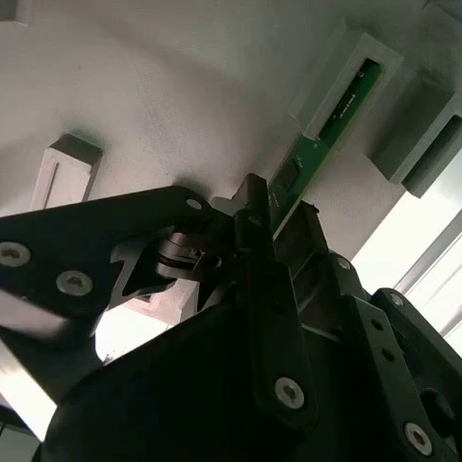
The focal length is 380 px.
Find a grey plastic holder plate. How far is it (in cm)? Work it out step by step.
Position in the image: (348, 47)
Edges: (307, 136), (374, 38)
Size in pixels = sqrt((374 - 307)**2 + (136 - 38)**2) = 119 px
Real size ~ 3.5 cm
Depth = focal length * real size / size in pixels = 380 * 3.5 / 119 = 11.2 cm
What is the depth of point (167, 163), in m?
0.155
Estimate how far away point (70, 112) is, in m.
0.144
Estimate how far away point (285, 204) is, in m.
0.148
